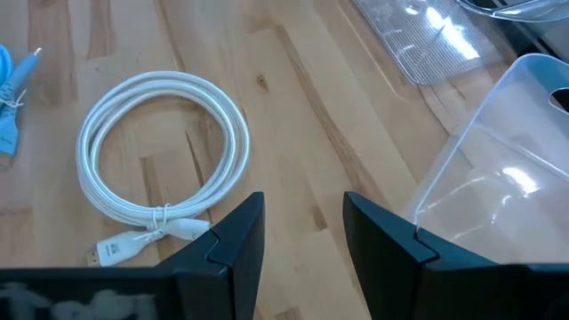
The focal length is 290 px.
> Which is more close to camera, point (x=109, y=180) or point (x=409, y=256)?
point (x=409, y=256)
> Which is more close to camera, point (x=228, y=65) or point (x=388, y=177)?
point (x=388, y=177)
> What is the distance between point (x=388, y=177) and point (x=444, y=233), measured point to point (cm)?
6.2 cm
